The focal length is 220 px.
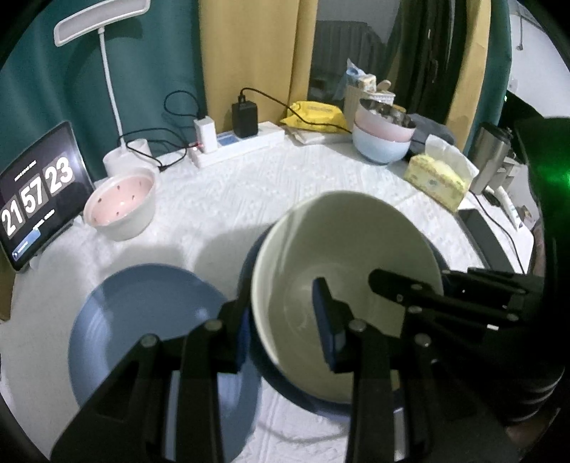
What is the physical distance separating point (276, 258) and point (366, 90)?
47.1cm

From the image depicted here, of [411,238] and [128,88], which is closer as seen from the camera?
[411,238]

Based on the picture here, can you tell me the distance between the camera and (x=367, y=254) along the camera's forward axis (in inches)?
6.27

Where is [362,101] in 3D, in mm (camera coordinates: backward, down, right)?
(-347, -246, 151)

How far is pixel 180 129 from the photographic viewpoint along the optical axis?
37.5 centimetres

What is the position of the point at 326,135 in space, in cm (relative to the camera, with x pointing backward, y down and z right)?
(-42.2, -19.8, 9.1)

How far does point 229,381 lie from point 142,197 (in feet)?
0.954

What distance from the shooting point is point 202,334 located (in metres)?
0.071

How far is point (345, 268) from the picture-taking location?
0.171 metres

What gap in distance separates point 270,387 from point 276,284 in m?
0.102

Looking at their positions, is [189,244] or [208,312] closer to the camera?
[208,312]

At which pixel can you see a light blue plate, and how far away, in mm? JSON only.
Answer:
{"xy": [150, 314], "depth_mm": 179}

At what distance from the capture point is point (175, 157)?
1.255 ft

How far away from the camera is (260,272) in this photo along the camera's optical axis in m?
0.105

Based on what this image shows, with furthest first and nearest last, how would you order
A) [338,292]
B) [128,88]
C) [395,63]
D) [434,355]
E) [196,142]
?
1. [395,63]
2. [196,142]
3. [128,88]
4. [338,292]
5. [434,355]

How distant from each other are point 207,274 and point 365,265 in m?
0.165

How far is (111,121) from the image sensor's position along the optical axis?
0.877 ft

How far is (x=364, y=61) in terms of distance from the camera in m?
0.863
